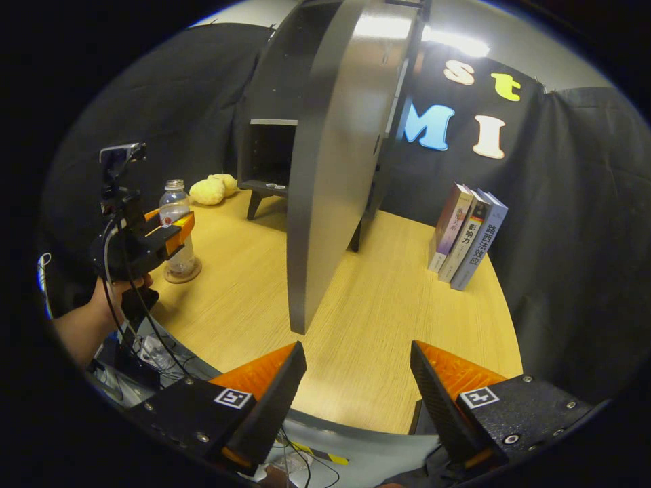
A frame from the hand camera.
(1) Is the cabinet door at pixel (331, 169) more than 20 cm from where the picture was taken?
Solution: No.
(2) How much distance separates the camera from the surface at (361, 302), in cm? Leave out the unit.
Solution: 40
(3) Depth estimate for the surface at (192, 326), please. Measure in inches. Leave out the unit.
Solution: 12
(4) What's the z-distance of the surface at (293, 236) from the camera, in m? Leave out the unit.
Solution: 0.13
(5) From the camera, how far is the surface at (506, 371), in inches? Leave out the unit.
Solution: 9
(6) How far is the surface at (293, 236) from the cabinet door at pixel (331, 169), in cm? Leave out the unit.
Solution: 5
